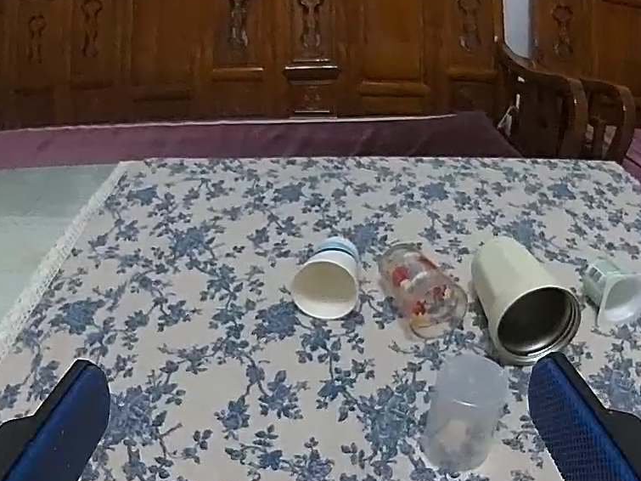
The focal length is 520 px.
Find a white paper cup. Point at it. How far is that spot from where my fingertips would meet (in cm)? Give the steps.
Where the fingertips would meet: pixel (320, 350), depth ≈ 13.1 cm
White paper cup: pixel (323, 290), depth ≈ 54.7 cm
Forward = object depth - fingertip depth = 54.7 - 13.1 = 41.6 cm
Right of the fingertips ≈ 0.3 cm
Down from the fingertips ≈ 4.5 cm
Total distance = √(forward² + right² + down²) = √(41.6² + 0.3² + 4.5²) = 41.8 cm
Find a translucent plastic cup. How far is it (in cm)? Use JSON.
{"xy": [460, 421], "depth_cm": 34.7}
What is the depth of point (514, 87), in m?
1.418
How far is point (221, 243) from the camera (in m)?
0.691
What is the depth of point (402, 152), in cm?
128.0
